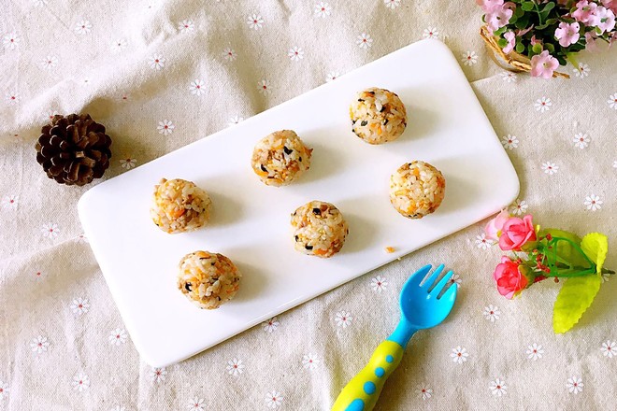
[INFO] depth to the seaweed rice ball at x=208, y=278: 53.4 centimeters
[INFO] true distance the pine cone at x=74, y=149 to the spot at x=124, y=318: 10.7 centimeters
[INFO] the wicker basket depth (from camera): 56.1 centimeters
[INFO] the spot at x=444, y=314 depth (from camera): 55.8 centimeters
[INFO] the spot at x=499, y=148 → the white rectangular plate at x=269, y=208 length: 14.7 centimeters
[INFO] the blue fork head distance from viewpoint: 56.0 centimeters
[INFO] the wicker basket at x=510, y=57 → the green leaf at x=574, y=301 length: 15.3 centimeters
